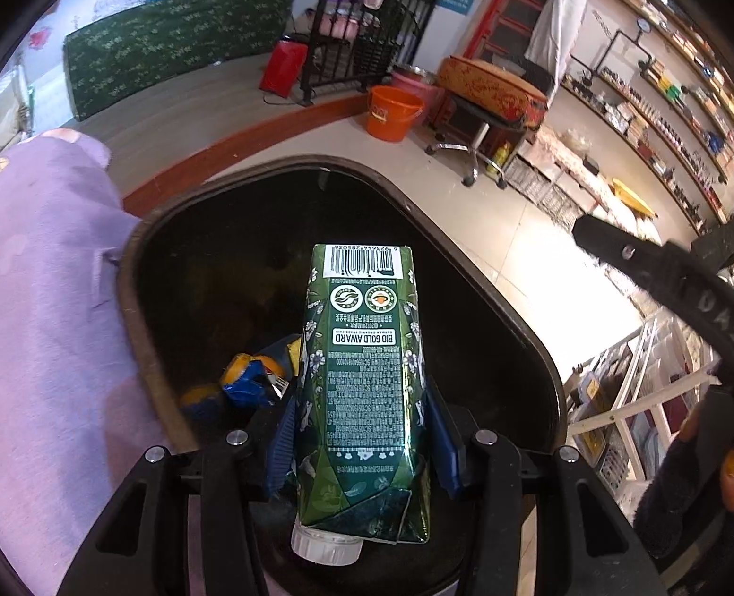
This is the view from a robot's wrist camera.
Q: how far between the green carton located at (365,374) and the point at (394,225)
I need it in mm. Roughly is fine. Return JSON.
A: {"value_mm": 147}
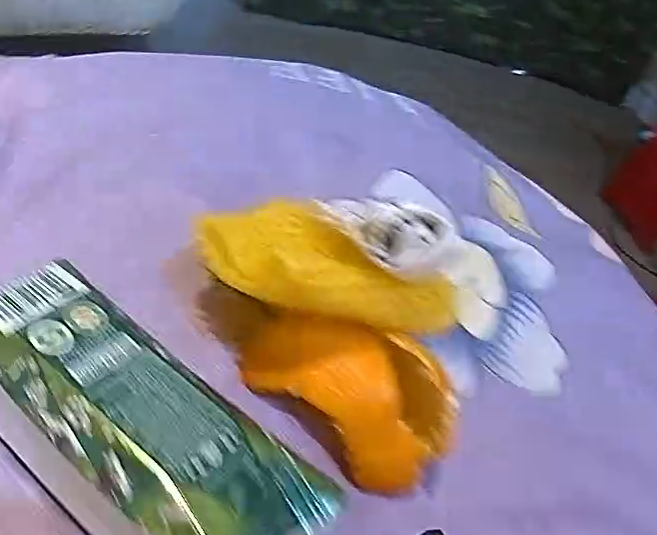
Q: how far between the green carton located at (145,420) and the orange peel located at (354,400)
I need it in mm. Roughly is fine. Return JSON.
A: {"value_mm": 85}
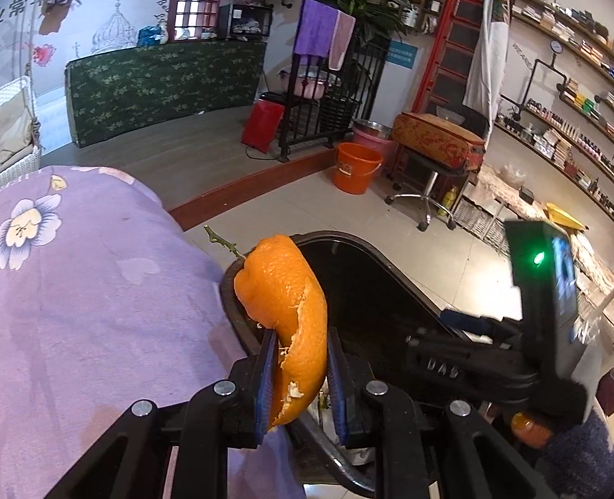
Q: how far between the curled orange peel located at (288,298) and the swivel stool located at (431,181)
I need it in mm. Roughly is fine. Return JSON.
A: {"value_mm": 1716}
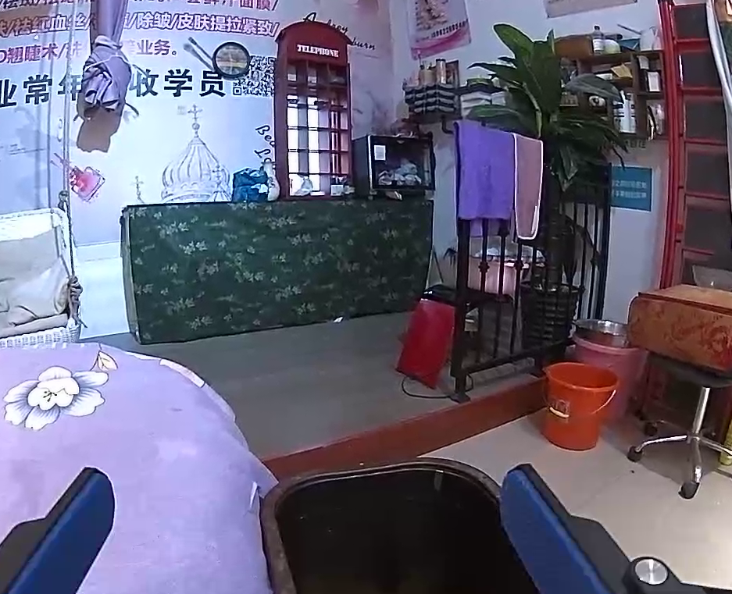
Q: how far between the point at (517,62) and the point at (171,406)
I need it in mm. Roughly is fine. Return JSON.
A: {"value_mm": 2205}
